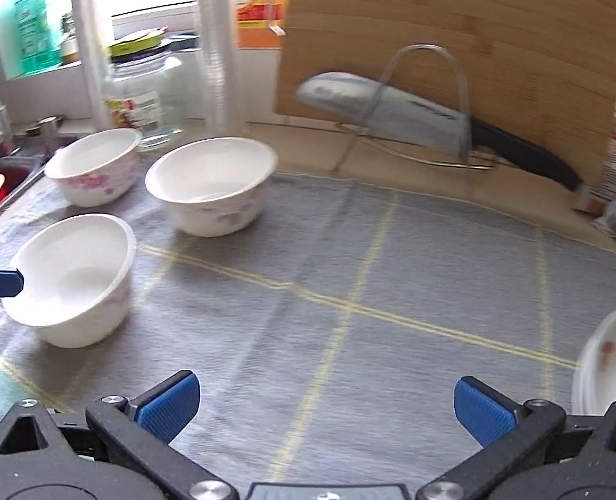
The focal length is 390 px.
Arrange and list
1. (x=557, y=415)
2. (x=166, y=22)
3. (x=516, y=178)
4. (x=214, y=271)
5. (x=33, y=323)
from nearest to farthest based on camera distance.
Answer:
(x=557, y=415)
(x=33, y=323)
(x=214, y=271)
(x=516, y=178)
(x=166, y=22)

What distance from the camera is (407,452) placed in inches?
7.63

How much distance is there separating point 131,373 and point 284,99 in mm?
308

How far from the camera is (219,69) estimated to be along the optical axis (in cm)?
41.4

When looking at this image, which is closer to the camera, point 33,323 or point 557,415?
point 557,415

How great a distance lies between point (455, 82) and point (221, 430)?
0.35m

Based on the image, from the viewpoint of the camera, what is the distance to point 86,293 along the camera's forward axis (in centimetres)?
28.3

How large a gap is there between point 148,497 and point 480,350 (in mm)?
243

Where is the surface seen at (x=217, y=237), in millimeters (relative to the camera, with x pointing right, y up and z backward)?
(-78, 11, -337)

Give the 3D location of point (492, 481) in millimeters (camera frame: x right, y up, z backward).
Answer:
(30, -38, -52)

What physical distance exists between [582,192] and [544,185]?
0.184 ft

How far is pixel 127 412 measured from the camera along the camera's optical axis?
8.9 centimetres

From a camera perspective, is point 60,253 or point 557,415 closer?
point 557,415

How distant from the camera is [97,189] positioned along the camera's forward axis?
14.01 inches

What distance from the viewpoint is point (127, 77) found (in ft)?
1.40

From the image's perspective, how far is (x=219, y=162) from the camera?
0.37 meters

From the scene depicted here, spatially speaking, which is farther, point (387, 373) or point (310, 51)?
point (310, 51)

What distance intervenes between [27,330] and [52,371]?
55 millimetres

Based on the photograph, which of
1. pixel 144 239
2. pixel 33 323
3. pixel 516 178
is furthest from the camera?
pixel 516 178

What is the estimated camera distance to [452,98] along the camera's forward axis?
1.120 feet

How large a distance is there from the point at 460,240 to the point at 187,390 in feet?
0.92

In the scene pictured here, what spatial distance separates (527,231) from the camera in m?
0.34

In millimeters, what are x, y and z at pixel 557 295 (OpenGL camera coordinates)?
(204, -34, -278)
